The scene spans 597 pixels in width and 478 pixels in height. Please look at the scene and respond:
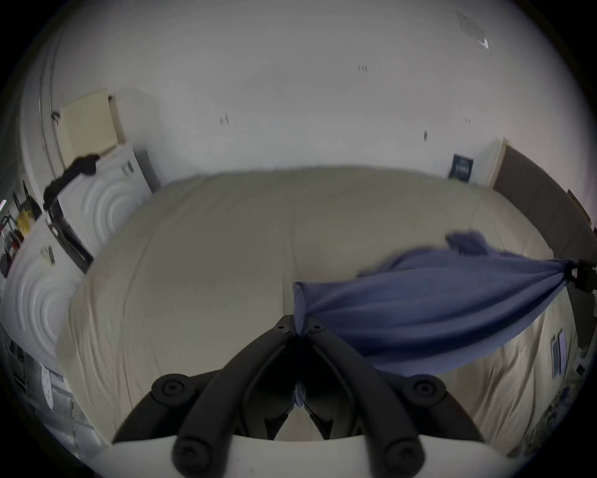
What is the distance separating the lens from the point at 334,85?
57.3 centimetres

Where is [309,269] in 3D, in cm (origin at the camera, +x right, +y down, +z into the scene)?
(1.8, 5.1, 29.8)

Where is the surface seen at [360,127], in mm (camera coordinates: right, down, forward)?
(297, -539, 705)

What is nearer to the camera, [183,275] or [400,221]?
[183,275]

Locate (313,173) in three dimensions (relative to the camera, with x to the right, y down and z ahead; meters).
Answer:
(0.046, -0.211, 0.538)

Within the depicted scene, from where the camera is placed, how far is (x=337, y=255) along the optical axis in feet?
1.026

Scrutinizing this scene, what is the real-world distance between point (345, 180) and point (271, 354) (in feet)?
1.680

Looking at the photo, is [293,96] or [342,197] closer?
[342,197]

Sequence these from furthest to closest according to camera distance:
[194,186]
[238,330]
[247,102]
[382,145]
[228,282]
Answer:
[382,145] → [247,102] → [194,186] → [228,282] → [238,330]

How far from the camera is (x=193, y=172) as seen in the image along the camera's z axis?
929mm

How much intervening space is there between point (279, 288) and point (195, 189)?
50.3 cm

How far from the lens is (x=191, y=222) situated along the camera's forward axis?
416mm

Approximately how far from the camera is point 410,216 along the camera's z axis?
0.375m

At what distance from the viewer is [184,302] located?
26.4 cm

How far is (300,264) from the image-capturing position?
0.306m

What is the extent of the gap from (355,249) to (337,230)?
59 mm

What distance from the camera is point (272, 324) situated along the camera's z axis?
23.8 cm

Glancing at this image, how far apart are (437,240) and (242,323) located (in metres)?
0.422

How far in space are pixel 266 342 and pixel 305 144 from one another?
0.897 metres

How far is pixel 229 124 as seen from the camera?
0.724 metres

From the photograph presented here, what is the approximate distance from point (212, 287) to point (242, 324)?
0.094 metres

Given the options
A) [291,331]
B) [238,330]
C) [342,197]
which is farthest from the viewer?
[342,197]

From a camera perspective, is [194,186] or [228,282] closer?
[228,282]
